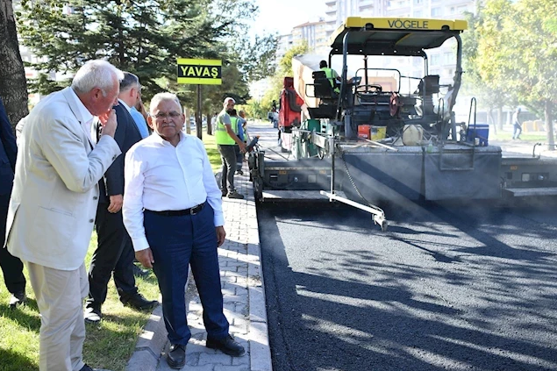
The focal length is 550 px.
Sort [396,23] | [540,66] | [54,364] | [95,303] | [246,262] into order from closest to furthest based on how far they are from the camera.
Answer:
1. [54,364]
2. [95,303]
3. [246,262]
4. [396,23]
5. [540,66]

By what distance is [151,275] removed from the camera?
5451 millimetres

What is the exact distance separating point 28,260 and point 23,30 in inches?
360

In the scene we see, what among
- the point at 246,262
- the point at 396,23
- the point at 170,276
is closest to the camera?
the point at 170,276

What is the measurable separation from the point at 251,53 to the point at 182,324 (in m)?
34.2

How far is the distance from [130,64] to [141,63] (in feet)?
1.29

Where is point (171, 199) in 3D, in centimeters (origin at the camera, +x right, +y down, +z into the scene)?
(-68, 9, 349)

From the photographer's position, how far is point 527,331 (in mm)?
4277

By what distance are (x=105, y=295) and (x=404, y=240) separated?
4189 mm

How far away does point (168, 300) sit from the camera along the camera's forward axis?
143 inches

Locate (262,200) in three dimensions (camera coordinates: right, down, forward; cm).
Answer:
(-25, 24, 883)

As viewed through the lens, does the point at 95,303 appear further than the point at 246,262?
No

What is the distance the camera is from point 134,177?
137 inches

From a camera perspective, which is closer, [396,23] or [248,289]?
[248,289]

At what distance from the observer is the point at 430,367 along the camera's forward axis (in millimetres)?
3701

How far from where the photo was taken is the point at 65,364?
287 cm

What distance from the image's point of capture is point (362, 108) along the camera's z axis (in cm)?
982

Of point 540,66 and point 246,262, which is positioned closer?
point 246,262

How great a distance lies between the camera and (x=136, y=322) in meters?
4.19

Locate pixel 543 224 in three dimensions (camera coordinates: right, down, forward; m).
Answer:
(3.87, 0.56, 7.99)

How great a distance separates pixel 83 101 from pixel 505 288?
13.9ft

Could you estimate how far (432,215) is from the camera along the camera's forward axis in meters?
8.87

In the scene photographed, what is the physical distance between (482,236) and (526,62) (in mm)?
20372
